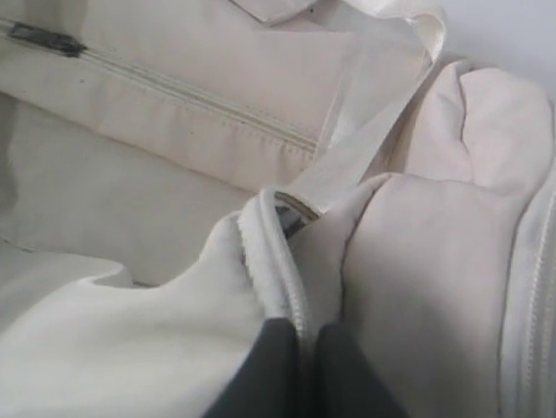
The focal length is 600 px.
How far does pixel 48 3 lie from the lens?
33.3cm

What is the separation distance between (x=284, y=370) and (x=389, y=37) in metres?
0.281

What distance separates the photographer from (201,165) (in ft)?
1.045

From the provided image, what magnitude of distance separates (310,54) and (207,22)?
0.059m

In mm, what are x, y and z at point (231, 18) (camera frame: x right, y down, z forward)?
(-25, -103, 329)

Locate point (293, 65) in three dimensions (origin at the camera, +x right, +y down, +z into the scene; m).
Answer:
(0.008, -0.076, 0.318)

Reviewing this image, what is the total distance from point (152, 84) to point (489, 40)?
0.194 metres

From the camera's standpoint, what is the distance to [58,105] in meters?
0.324

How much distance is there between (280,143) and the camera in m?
0.310

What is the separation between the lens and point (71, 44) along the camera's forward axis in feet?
1.069

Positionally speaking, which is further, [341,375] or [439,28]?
[439,28]

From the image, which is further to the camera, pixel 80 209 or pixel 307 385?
pixel 80 209

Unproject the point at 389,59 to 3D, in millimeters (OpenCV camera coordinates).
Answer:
(59, -79, 317)

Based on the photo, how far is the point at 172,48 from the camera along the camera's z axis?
0.324m

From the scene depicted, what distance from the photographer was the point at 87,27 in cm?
33.0

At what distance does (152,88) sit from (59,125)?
56mm

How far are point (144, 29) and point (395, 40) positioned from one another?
0.447 ft

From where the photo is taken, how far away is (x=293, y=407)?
0.312ft

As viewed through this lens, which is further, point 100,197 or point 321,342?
point 100,197

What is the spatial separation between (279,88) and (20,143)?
141 millimetres

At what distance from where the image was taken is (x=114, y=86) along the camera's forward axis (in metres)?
0.319
